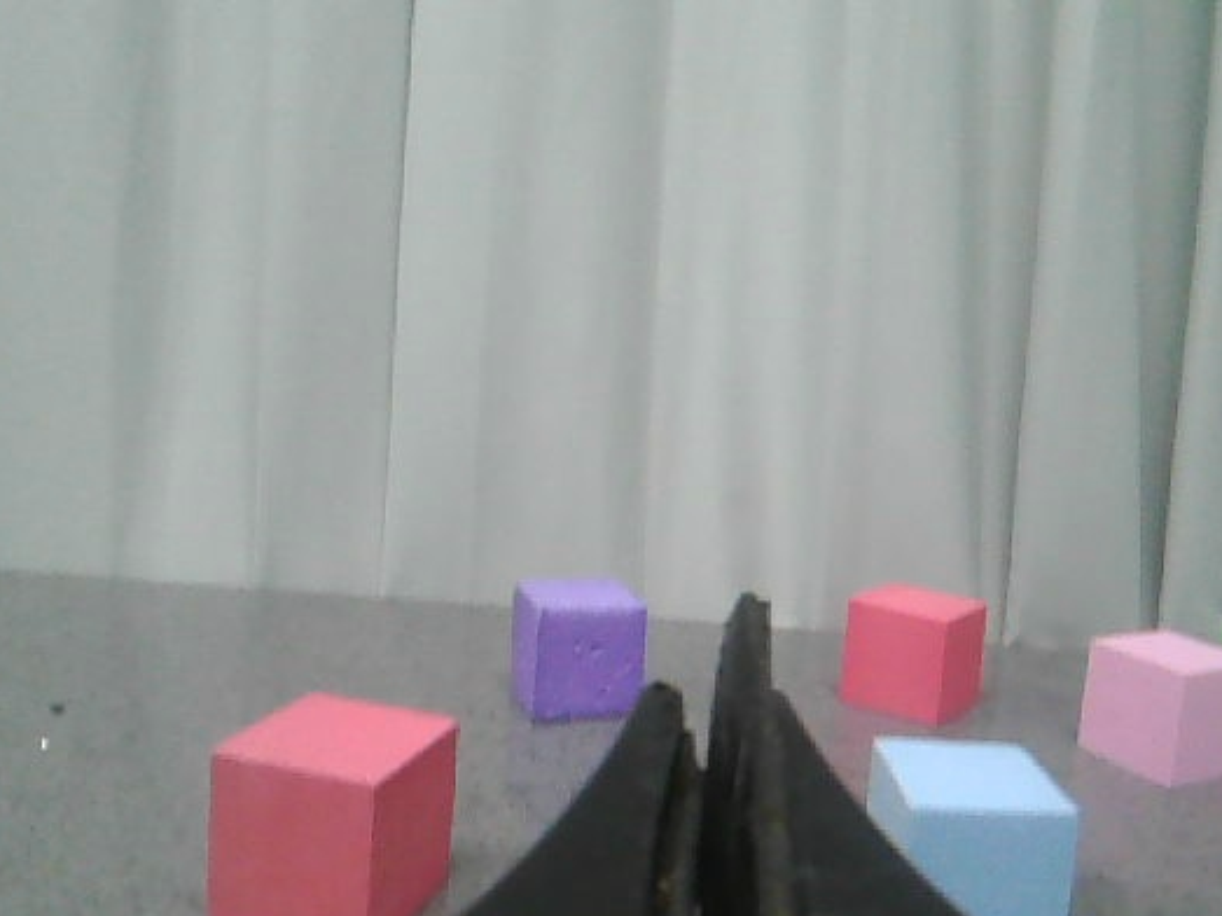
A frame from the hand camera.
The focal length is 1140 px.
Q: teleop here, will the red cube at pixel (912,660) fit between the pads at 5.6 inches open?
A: yes
